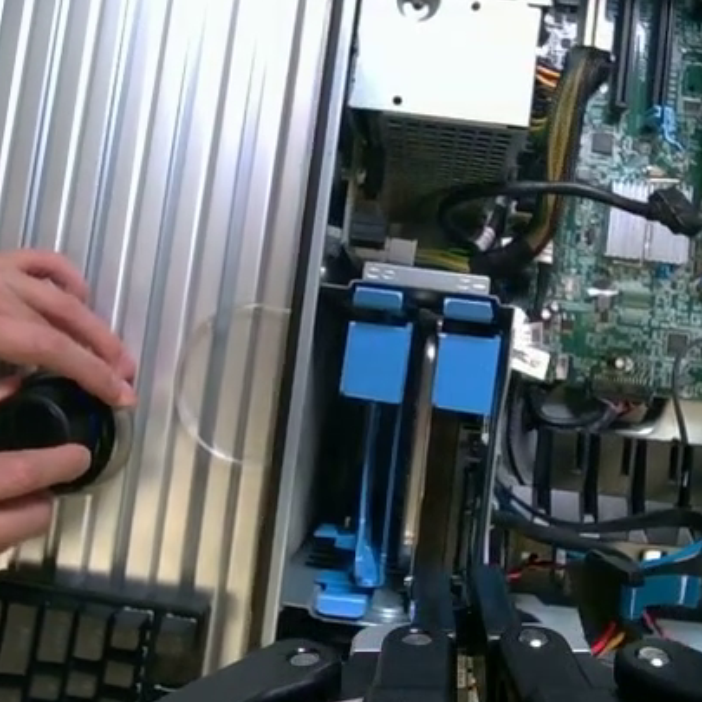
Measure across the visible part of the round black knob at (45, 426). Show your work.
Real span ≈ 6.3 cm
Opposite edges: (1, 402), (110, 462)
Span in pixels = √((110 − 1)² + (462 − 402)²) = 124 px
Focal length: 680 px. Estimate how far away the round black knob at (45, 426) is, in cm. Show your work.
Distance = focal length × real span / span in pixels = 680 × 6.3 / 124 = 34.5 cm
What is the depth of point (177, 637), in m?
0.360
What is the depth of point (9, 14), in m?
0.416
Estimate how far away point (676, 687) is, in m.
0.094
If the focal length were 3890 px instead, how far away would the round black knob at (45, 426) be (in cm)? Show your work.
Distance = focal length × real span / span in pixels = 3890 × 6.3 / 124 = 197.6 cm
